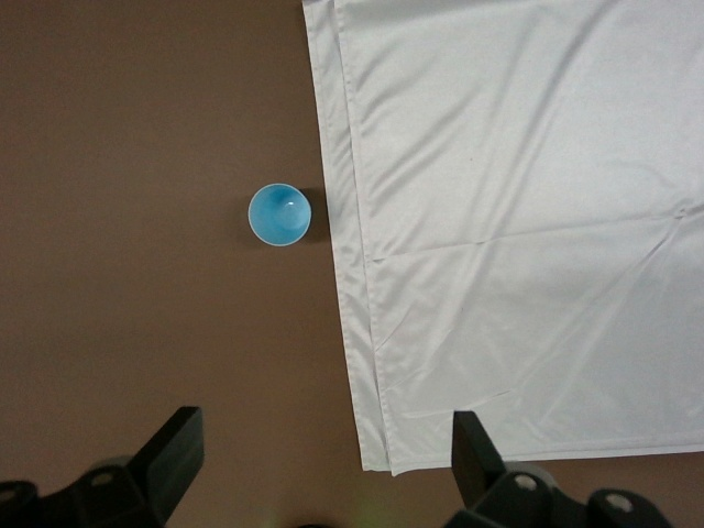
estimated 3D distance, the spot at (70,422) to the spot at (531,189) = 0.784 m
depth reading for the spot at (44,309) = 0.637 m
estimated depth of the spot at (425,242) = 0.601 m
distance camera to the spot at (531,189) = 0.582 m
the spot at (70,422) camera depth = 0.672 m
depth of the spot at (652,384) = 0.629 m
the spot at (124,305) depth from viewpoint = 0.633 m
